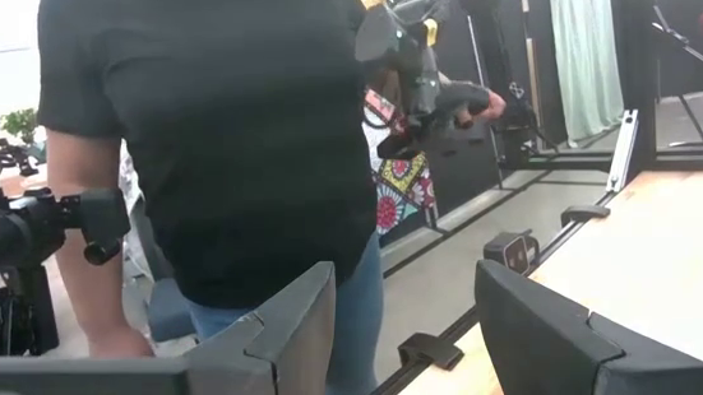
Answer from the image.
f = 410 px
Depth of point (x=647, y=29) from the viewer? A rough figure will do. 62 cm
Which is farther away in this picture, point (x=490, y=368) or the black shirt at pixel (x=213, y=124)? the black shirt at pixel (x=213, y=124)
Find which of point (x=407, y=302) and point (x=403, y=258) lies farther from the camera. point (x=403, y=258)
How far is point (x=160, y=133) away from the black shirt at pixel (x=213, y=124)? A rough figure will do. 6 cm
What's the camera's distance to point (x=160, y=133)? A rough figure will do. 47 cm
Depth estimate for point (x=163, y=12), please. A rough figure will do. 45 cm
the depth at point (x=600, y=266)? A rough figure will do. 45 cm
